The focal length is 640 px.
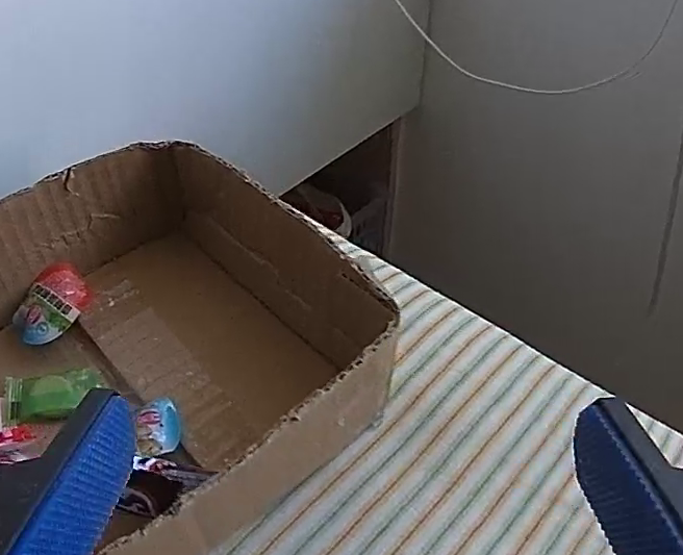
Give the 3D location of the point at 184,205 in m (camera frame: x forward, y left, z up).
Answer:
(0.329, 0.082, 0.037)

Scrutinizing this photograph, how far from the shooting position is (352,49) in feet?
1.81

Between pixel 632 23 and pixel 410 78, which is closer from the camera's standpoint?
pixel 632 23

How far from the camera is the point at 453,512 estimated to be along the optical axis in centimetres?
23.5

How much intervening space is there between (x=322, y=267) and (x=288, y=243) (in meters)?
0.02

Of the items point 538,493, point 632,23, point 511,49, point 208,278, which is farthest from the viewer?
point 511,49

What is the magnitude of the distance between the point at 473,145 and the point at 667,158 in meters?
0.21

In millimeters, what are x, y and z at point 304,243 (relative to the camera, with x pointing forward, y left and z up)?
(263, 15, 14)

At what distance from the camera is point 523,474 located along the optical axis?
0.810ft

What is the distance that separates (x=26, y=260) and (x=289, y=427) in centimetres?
17.0

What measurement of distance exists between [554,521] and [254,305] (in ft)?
0.55

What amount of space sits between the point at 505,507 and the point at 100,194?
234 mm

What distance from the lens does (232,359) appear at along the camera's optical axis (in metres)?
0.28

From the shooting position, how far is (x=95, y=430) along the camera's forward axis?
9.9 centimetres

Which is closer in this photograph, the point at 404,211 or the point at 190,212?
the point at 190,212

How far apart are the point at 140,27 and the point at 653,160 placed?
0.44m

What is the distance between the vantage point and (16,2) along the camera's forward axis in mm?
292

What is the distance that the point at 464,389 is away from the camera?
27.6 centimetres

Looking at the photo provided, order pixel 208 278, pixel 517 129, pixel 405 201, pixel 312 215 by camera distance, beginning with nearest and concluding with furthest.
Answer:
pixel 208 278 → pixel 517 129 → pixel 312 215 → pixel 405 201

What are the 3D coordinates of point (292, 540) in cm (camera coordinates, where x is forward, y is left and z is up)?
(22.7, 1.9, -9.9)

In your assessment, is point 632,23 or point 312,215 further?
point 312,215

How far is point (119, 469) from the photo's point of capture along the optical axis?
106 millimetres

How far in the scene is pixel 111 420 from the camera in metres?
0.11
